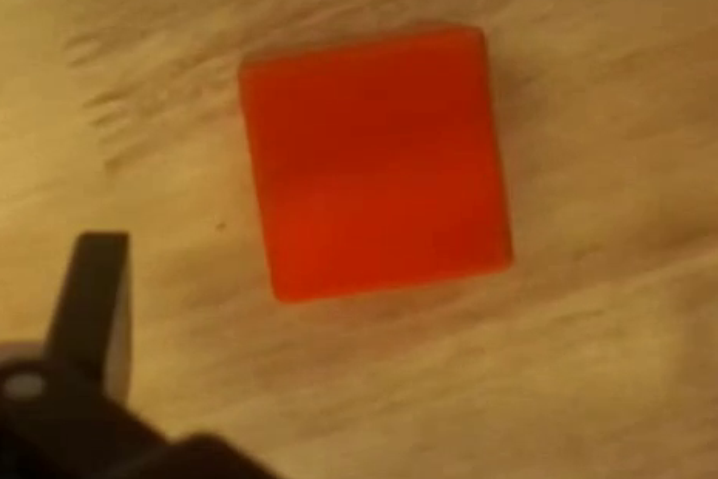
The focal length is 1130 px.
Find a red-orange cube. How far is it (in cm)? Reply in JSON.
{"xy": [369, 116], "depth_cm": 14.7}
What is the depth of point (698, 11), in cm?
17.3
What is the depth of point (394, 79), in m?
0.146
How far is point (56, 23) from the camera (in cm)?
17.6
